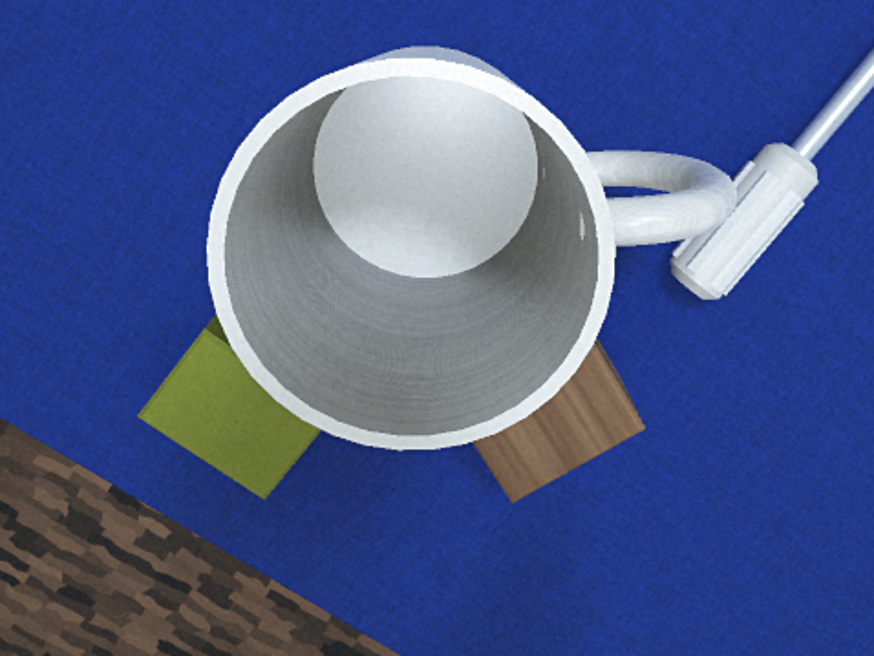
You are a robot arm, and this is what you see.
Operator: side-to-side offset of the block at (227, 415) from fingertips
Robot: 0.074 m left
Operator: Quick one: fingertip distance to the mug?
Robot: 0.176 m
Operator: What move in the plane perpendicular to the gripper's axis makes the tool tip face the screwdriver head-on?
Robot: 0.092 m right, then 0.011 m up
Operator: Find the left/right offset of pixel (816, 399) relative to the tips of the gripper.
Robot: 0.116 m right
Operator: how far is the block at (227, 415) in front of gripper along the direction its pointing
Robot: 0.158 m
